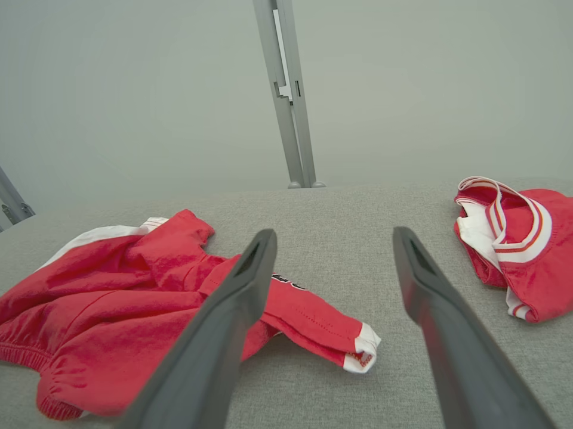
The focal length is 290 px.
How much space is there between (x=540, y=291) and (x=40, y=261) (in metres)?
0.600

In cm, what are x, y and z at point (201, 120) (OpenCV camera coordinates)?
(-22.0, -25.0, 80.3)

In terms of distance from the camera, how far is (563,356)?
7.44 inches

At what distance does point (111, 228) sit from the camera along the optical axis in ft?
1.177

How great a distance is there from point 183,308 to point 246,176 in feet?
2.060

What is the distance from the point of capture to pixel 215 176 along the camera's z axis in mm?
890

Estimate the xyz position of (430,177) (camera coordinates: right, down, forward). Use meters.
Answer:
(0.376, -0.097, 0.720)

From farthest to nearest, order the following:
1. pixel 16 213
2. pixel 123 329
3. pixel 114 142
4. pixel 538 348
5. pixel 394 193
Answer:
pixel 16 213
pixel 114 142
pixel 394 193
pixel 123 329
pixel 538 348

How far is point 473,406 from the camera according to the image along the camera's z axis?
2.02 inches

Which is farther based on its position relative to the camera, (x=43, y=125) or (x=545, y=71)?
(x=43, y=125)

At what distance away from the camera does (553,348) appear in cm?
19.5

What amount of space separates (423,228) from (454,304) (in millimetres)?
299

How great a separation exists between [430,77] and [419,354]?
1.977 ft

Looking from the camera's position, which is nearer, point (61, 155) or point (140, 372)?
point (140, 372)

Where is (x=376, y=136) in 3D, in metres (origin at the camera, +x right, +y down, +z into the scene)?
(0.223, -0.194, 0.700)

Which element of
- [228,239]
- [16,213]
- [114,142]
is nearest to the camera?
[228,239]

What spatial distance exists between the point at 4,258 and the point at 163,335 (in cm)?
40.7

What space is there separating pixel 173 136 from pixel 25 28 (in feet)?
1.431

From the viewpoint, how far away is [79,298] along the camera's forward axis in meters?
0.285

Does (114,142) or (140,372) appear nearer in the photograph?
(140,372)

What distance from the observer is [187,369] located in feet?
0.201

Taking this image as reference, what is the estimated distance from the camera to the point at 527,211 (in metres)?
0.282

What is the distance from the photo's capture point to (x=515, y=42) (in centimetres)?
52.6
